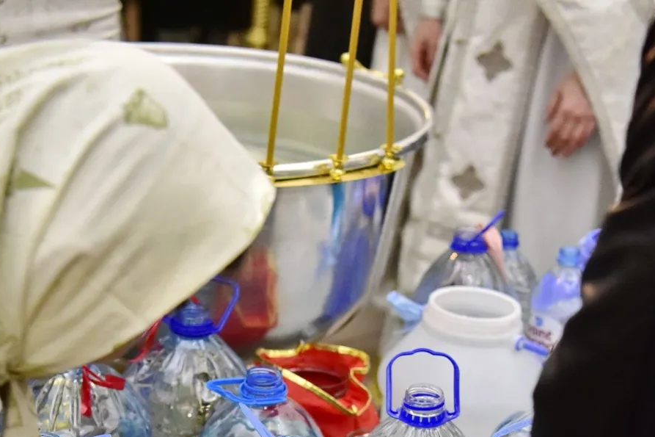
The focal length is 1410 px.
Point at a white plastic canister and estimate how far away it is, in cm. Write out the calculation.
Pixel: (475, 356)
Edge pixels: (436, 289), (506, 416)
Size in the image = sqrt((506 - 436)^2 + (416 - 289)^2) = 145 px
Physical size ≈ 16.9 cm
Distance from the camera = focal length * physical size / size in the image = 1410 * 16.9 / 145 = 164.3 cm
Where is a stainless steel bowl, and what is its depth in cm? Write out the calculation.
Pixel: (312, 202)
Edge pixels: (292, 55), (323, 335)
Size in the image = sqrt((323 - 292)^2 + (335 - 55)^2) = 282 px
Physical size ≈ 33.4 cm
Distance from the camera = focal length * physical size / size in the image = 1410 * 33.4 / 282 = 167.0 cm
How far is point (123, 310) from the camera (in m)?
0.987
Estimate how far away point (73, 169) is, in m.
0.936
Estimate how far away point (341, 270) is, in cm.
165.9
